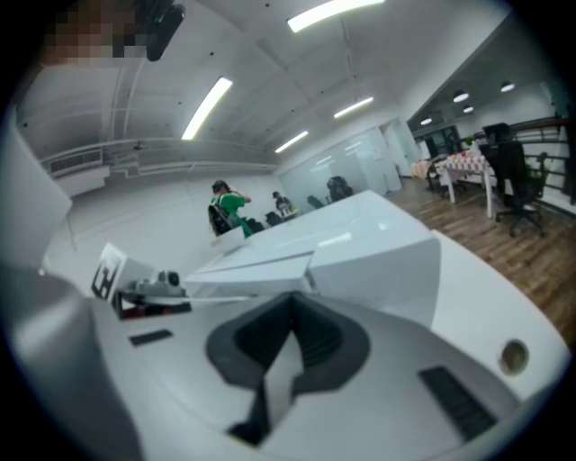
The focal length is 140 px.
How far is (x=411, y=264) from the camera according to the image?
0.072m

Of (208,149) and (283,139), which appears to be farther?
(283,139)

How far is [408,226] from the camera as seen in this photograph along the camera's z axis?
90 millimetres

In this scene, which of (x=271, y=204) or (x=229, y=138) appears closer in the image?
(x=229, y=138)

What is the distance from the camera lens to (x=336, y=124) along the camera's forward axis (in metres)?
4.031

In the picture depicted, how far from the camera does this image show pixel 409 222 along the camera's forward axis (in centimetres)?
9.3

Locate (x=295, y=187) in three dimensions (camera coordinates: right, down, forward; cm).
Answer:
(18.2, -157.5, 547.0)

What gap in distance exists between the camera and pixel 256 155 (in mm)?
4801

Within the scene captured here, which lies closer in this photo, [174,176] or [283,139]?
[174,176]

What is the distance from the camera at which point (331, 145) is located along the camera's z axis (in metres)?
4.365

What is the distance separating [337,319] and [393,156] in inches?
214.36

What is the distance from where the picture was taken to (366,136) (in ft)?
12.333

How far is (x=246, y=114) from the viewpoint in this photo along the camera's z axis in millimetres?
2962

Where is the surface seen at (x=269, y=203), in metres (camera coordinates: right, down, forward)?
(-0.806, -0.814, 4.949)

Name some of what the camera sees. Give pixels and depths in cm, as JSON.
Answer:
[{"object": "microwave", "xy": [369, 239], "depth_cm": 10.4}]

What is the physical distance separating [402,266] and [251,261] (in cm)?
18.1

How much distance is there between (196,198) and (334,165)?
4488 millimetres

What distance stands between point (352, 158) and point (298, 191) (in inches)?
94.97
